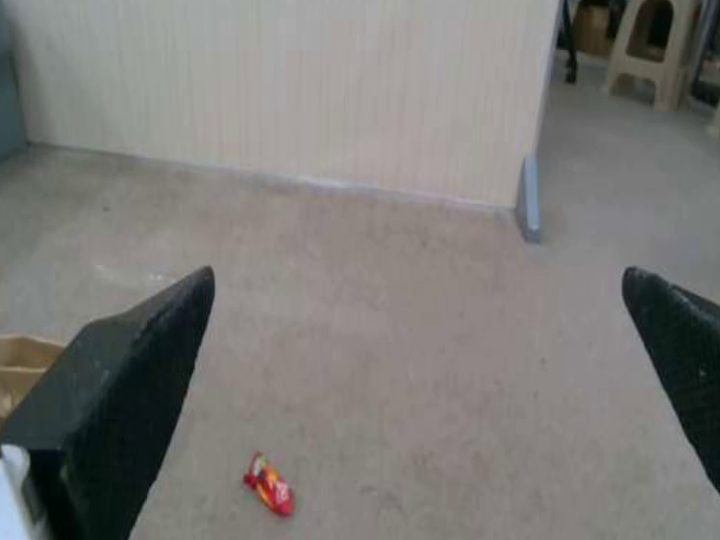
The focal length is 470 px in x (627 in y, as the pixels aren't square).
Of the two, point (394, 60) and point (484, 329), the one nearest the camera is point (484, 329).
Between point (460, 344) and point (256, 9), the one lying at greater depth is point (256, 9).
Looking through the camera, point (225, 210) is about 1012 millimeters away.
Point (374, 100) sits 1102 millimeters from the camera.
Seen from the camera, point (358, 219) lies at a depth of 1040 millimeters.
